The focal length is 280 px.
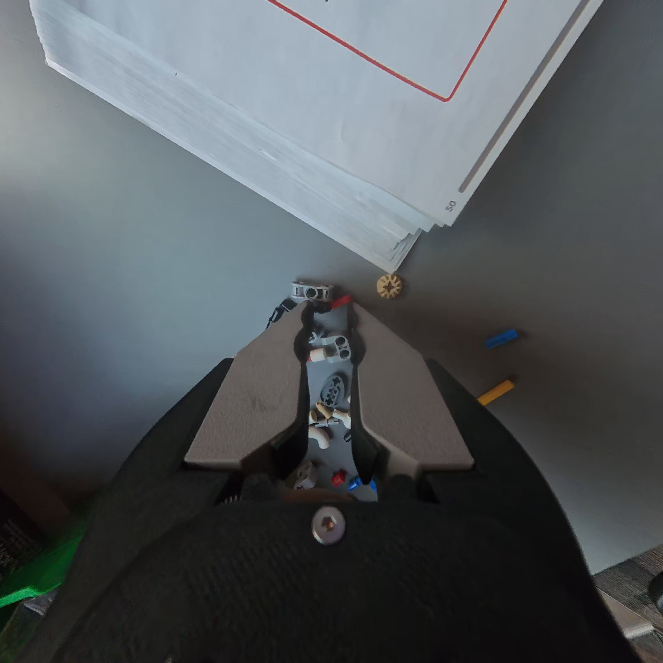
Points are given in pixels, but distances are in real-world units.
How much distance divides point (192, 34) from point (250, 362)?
0.451ft

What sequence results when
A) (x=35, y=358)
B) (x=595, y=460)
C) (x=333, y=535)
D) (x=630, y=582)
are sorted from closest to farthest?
(x=333, y=535)
(x=595, y=460)
(x=35, y=358)
(x=630, y=582)

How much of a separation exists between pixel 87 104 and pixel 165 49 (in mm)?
50

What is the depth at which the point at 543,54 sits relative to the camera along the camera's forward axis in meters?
0.095

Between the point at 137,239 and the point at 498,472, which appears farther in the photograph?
the point at 137,239

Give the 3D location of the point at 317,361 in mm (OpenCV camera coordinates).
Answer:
(-8, 17, 163)

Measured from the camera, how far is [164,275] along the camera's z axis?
0.531 feet

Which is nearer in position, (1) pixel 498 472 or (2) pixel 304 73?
(1) pixel 498 472

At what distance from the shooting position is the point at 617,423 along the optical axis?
6.24 inches

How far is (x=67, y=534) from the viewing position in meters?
0.256

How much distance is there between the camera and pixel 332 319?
0.519ft

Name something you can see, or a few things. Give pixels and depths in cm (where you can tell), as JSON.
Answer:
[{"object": "thick white instruction booklet", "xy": [323, 125], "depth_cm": 11.9}, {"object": "small red pin", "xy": [340, 301]}]

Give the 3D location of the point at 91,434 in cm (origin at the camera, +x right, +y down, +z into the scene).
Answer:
(-19.1, 8.2, 22.1)

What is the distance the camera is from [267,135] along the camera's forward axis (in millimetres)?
125

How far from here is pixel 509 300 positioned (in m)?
0.142

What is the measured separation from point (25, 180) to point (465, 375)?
26.7 centimetres

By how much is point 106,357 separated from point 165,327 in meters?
0.055

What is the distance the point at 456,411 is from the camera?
7.6 cm
